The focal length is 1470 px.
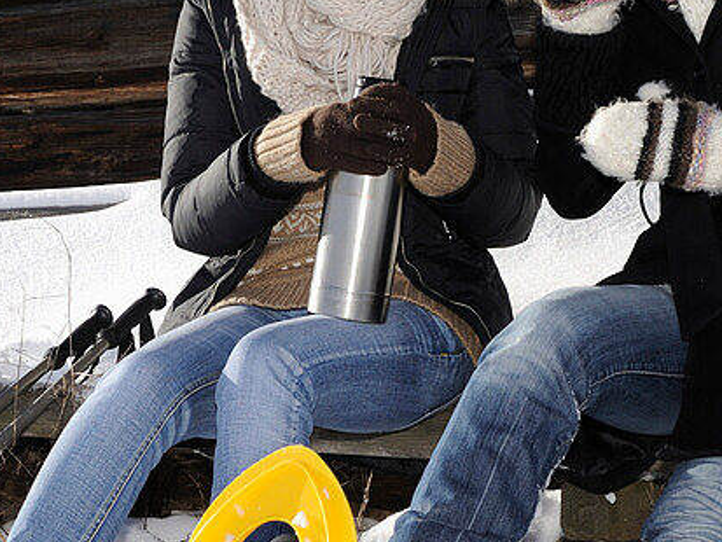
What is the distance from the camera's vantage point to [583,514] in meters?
3.24

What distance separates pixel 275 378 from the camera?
253 cm

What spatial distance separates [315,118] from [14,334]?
2.15 metres

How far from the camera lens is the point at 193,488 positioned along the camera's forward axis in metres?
3.78

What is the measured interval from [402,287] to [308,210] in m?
0.27

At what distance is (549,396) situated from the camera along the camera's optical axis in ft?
7.69

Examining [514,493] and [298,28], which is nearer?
[514,493]

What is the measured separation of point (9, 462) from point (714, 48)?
2188 millimetres

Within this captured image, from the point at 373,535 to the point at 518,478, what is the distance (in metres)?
1.09

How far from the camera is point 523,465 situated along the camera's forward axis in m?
2.31

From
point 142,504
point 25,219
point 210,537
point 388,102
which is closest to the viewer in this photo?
point 210,537

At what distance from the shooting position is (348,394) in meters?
2.67

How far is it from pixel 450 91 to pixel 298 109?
31cm

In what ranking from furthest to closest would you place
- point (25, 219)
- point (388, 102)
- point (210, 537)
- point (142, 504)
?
point (25, 219)
point (142, 504)
point (388, 102)
point (210, 537)

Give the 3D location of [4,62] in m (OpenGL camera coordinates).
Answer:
(-1.44, 0.84, -5.89)

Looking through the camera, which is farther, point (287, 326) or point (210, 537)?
point (287, 326)

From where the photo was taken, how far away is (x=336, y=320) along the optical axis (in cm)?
270

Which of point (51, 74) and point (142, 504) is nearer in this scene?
point (142, 504)

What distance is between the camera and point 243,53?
305 cm

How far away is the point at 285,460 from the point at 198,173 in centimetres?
104

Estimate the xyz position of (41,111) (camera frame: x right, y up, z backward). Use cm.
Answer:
(-130, 65, -593)

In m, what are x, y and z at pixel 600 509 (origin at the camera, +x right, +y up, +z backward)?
(0.52, -0.52, -3.21)

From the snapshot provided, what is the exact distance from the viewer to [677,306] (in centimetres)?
252
